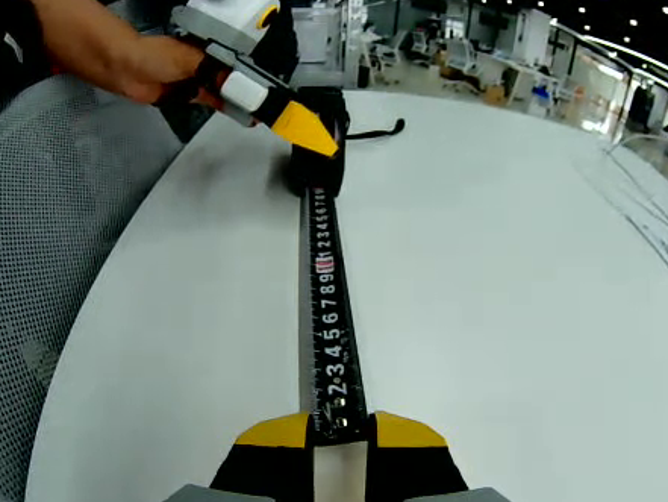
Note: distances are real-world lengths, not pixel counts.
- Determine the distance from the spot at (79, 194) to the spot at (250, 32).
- 20.1 centimetres
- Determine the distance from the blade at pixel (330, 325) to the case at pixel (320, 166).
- 14.1 centimetres
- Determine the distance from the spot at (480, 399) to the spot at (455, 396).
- 1.4 centimetres
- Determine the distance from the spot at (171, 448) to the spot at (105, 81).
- 27.3 centimetres
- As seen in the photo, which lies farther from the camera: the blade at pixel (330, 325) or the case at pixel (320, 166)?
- the case
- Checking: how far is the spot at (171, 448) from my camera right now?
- 11.3 centimetres
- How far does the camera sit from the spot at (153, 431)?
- 11.7 centimetres
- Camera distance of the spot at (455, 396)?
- 14.0 centimetres
